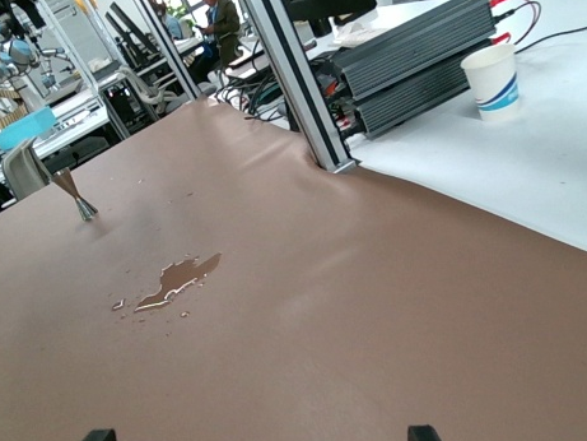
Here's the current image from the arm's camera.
pixel column 284, row 40 depth (from camera) = 66.1 cm
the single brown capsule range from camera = Not in view
pixel column 257, row 338 range from camera = 49.5 cm
the paper cup camera depth = 64.9 cm
